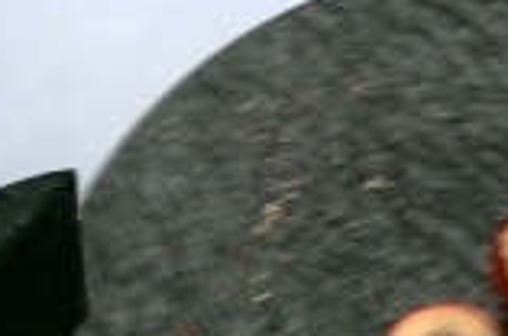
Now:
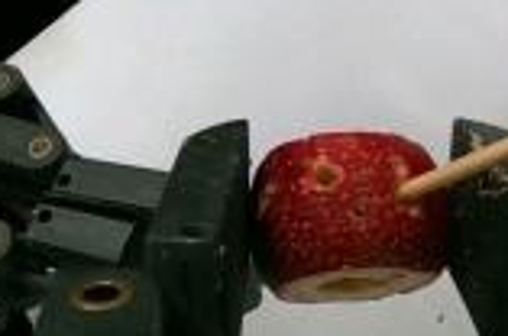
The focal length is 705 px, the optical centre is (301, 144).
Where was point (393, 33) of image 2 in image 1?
out of view
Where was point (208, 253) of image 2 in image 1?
on the gripper
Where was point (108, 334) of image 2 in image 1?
on the gripper
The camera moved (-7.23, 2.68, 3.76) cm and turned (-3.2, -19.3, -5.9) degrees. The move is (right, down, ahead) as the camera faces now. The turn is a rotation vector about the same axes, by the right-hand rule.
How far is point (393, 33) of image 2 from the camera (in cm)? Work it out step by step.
In image 1: out of view, so can't triangulate
Depth by eye: about 27.9 cm
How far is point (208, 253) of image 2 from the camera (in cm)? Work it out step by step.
In image 1: it moves with the camera, so can't triangulate
Depth by eye: about 7.2 cm
